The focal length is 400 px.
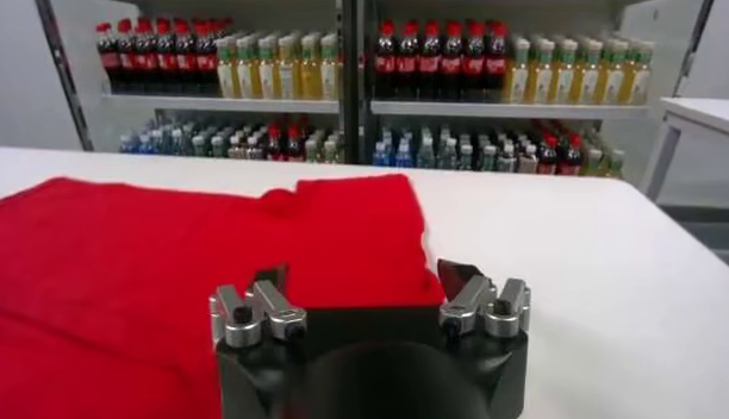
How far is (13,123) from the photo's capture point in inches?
87.85

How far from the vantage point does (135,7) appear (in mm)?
1631

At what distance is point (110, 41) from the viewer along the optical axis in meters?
1.383

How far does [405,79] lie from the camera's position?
1321 millimetres

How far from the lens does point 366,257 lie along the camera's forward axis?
38.1cm

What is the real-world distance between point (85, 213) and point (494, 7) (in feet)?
4.877

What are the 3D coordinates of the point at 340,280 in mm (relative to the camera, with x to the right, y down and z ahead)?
(-22, 63, 353)

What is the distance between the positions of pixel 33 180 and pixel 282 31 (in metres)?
1.224

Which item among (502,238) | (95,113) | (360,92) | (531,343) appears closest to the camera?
(531,343)

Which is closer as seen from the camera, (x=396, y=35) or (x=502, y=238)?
(x=502, y=238)

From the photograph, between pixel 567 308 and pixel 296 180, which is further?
pixel 296 180

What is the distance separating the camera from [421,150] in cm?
139.2

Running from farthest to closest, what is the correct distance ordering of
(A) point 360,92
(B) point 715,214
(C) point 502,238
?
1. (B) point 715,214
2. (A) point 360,92
3. (C) point 502,238

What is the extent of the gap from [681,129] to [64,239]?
133.5 centimetres

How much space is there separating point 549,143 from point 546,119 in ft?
0.748

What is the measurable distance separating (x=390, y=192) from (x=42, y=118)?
2522 mm

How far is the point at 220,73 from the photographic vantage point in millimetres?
1370

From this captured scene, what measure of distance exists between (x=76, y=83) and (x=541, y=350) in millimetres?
1656

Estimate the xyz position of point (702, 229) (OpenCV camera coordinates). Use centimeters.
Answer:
(173.6, 10.1, 197.2)

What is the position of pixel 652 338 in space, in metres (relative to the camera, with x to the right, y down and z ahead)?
(0.214, 0.096, 0.286)

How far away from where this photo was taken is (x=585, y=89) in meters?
1.240

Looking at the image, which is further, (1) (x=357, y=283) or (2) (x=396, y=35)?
(2) (x=396, y=35)

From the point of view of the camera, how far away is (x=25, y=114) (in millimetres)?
2203
